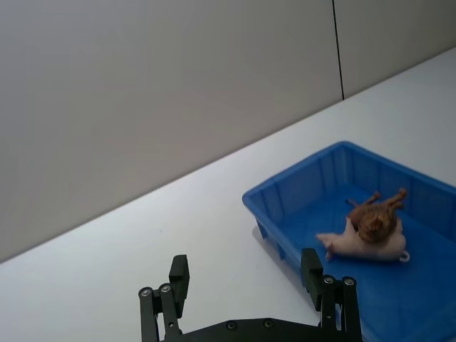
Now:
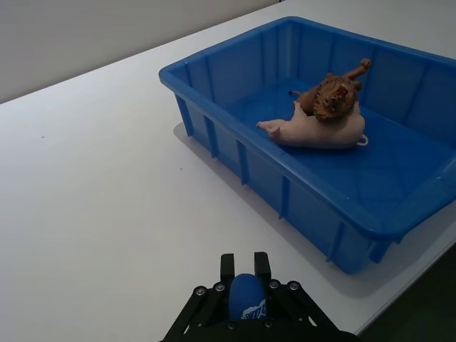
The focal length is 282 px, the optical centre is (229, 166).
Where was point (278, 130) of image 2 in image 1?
[331, 244]
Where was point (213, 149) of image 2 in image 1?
[281, 253]
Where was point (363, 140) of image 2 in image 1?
[405, 256]
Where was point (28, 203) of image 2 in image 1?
[154, 286]
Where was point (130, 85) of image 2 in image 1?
[220, 189]
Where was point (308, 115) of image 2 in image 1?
[356, 230]
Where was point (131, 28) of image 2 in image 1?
[221, 139]
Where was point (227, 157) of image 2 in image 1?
[292, 263]
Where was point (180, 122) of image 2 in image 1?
[257, 226]
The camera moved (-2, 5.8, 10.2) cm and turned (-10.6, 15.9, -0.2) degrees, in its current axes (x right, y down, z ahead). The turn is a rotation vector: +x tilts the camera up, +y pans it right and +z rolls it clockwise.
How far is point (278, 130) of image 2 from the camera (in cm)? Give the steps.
In image 1: (331, 244)
Lens distortion: small
Without the rotation = (331, 244) rotated by (10.6, -15.9, 0.2) degrees = (246, 187)
Shift in y = 187 - 130 = 57 px
Pixels from centre = 187 - 166 = 21 px
Depth = (focal length * move down - pixels from centre * move ahead) / shift = (282 * 5.8 - 21 * 10.2) / 57 = (1635.6 - 214.2) / 57 = 1421.4 / 57 = 24.9 cm
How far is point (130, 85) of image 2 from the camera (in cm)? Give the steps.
In image 1: (220, 189)
Lens distortion: small
Without the rotation = (220, 189) rotated by (10.6, -15.9, 0.2) degrees = (139, 136)
Shift in y = 136 - 85 = 51 px
Pixels from centre = 136 - 166 = -30 px
Depth = (focal length * move down - pixels from centre * move ahead) / shift = (282 * 5.8 - (-30) * 10.2) / 51 = (1635.6 - (-306)) / 51 = 1941.6 / 51 = 38.1 cm
